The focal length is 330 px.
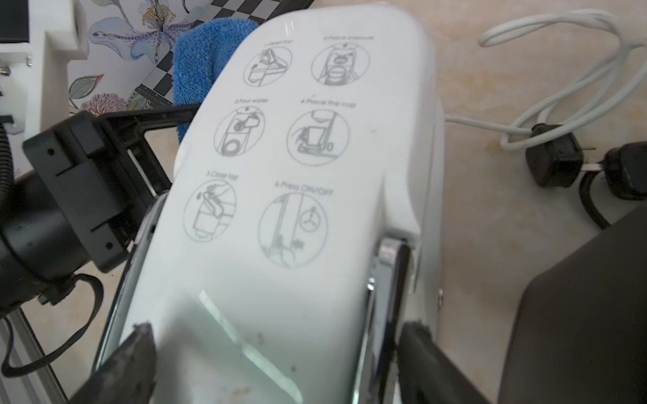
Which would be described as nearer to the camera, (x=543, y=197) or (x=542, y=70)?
(x=543, y=197)

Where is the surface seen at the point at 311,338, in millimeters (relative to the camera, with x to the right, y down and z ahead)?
(-4, 33, 91)

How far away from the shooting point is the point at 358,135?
110mm

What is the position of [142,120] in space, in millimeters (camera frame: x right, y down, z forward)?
(-95, -40, 157)

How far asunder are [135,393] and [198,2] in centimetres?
63.1

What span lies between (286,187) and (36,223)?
0.404 ft

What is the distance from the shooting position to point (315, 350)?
0.090 metres

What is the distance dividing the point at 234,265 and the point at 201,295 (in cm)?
1.3

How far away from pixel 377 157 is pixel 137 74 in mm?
554

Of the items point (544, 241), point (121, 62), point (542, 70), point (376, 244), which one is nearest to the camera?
point (376, 244)

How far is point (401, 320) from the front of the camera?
0.096 m

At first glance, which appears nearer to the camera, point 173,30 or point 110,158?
point 110,158

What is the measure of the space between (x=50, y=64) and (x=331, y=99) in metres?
0.150

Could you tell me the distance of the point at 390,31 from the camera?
0.414 feet

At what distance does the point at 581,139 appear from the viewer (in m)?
0.329

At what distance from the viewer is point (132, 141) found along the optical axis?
6.00 inches

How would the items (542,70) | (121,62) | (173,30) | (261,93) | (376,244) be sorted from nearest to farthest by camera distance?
(376,244) < (261,93) < (542,70) < (121,62) < (173,30)

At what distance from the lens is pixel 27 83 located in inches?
5.50

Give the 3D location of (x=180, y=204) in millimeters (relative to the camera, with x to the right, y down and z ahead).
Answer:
(-51, 1, 111)

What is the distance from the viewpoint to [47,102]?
0.144 meters

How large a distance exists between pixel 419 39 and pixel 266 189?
3.05 inches

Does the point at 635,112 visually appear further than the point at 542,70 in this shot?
No

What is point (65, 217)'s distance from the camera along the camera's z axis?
0.451 ft
